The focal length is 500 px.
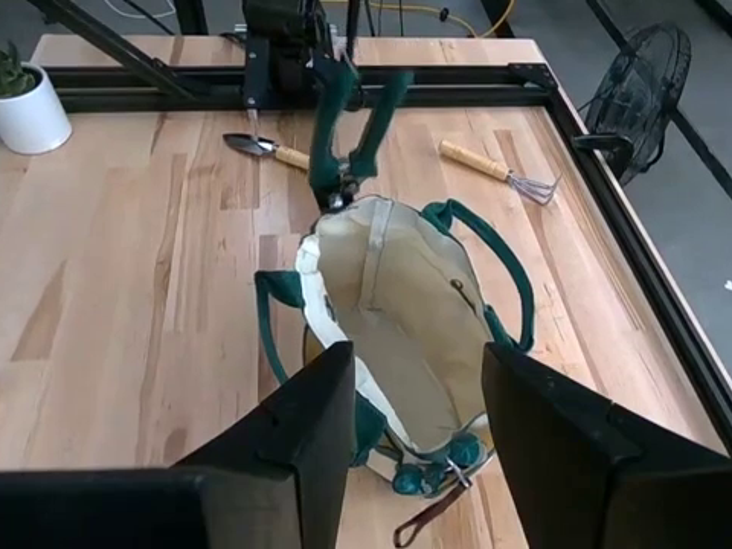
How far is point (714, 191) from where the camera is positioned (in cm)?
191.9

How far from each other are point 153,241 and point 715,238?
1.961m

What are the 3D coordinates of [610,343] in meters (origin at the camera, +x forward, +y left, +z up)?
(0.481, -0.242, -0.069)

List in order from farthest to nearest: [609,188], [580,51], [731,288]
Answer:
1. [580,51]
2. [731,288]
3. [609,188]

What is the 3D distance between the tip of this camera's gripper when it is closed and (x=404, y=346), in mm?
349

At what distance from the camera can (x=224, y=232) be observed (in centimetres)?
53.4

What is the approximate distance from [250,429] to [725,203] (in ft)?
7.634

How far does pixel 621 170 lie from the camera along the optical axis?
25.37 inches

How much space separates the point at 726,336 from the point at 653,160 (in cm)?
73.5

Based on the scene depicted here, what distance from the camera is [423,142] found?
2.112 feet

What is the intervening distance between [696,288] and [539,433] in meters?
1.892

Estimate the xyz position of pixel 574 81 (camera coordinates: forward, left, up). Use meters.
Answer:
(2.311, -0.991, 0.919)

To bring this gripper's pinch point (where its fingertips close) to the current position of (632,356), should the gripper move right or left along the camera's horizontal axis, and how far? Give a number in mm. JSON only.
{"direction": "right", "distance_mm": 247}

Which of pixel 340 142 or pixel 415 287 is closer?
pixel 415 287

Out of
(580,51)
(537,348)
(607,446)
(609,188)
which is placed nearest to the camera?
(607,446)

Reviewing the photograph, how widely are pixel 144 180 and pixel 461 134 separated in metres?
0.400

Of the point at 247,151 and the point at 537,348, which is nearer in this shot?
the point at 537,348

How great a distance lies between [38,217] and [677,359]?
67.2 centimetres

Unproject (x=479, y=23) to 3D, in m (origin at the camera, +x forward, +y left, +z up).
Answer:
(2.545, -0.593, 1.309)

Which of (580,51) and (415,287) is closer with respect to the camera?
(415,287)

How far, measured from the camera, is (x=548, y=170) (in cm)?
62.8

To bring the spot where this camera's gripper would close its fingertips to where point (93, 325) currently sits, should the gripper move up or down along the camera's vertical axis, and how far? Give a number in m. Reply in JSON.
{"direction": "down", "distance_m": 0.029}

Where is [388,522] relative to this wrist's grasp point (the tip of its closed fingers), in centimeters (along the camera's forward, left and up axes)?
(26.8, -0.3, -17.1)

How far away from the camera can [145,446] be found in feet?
1.312

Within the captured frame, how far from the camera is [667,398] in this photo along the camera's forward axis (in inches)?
17.71

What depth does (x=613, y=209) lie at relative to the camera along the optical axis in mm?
576

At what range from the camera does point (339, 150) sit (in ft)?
2.055
